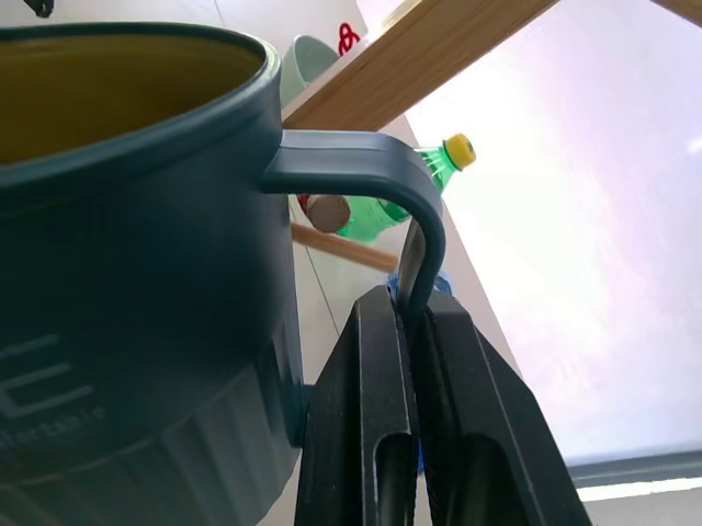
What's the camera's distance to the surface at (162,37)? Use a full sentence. From where the picture was taken, the surface at (162,37) is about 9.4 centimetres away.
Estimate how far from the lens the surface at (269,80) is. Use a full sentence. Relative to the camera, the surface at (269,80) sits at a depth of 6.8 centimetres.
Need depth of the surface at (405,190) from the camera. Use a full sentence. The surface at (405,190) appears at a camera distance of 6.6 centimetres.
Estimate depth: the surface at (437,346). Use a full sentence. Along the camera's viewing axis, the surface at (437,346) is 6.9 centimetres out.
